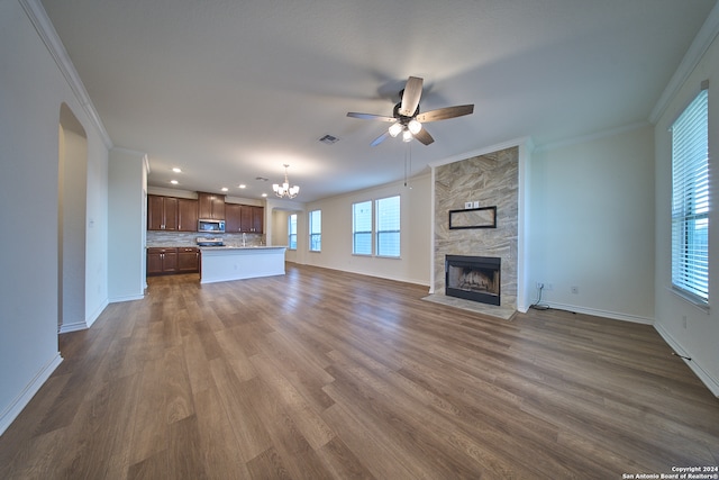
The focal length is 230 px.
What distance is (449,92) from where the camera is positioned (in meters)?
2.34

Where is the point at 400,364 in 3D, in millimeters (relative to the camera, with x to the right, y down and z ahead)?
(365, 1110, 2004)

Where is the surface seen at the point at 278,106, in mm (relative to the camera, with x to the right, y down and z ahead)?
(-934, -1533, 2582)

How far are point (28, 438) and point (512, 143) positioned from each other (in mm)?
5392

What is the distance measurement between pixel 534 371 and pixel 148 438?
108 inches

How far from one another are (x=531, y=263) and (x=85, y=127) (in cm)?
644

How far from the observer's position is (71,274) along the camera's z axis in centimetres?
272

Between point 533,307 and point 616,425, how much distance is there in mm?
2588

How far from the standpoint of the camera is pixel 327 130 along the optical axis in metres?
3.16

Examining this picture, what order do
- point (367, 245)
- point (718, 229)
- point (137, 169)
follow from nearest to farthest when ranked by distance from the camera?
point (718, 229) → point (137, 169) → point (367, 245)

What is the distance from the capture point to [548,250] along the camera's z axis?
365cm

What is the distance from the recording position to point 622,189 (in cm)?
311

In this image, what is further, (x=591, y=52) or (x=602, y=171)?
(x=602, y=171)

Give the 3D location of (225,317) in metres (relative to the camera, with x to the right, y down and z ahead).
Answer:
(-1.89, 1.09, 3.16)

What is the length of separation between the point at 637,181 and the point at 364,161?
395 cm

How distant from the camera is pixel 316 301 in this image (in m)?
3.96

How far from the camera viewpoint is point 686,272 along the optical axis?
7.34ft

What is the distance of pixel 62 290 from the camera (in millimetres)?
2682

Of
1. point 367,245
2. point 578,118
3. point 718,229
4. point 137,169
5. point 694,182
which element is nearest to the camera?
point 718,229

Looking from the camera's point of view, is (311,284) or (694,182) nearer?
(694,182)

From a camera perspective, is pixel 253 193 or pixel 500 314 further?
pixel 253 193

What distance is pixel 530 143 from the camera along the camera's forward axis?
351 cm

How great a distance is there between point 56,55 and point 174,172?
384 centimetres
